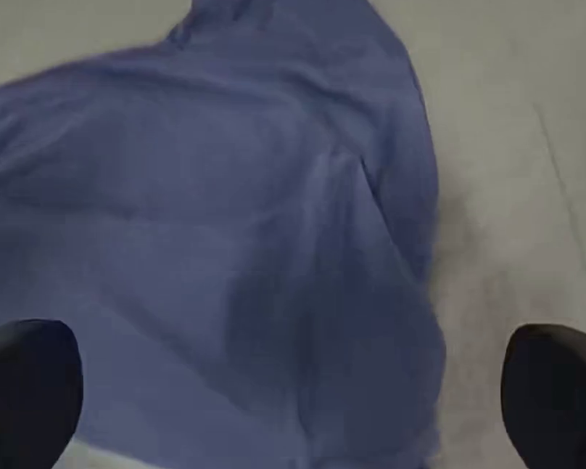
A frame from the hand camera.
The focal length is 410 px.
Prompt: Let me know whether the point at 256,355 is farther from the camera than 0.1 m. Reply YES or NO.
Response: YES

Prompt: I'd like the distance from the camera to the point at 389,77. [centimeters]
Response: 26.7 cm

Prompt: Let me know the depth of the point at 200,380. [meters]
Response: 0.213 m

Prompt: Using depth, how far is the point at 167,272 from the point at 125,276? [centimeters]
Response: 3.0 cm

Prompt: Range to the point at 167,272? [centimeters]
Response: 24.5 cm

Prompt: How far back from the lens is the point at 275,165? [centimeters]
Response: 25.7 cm

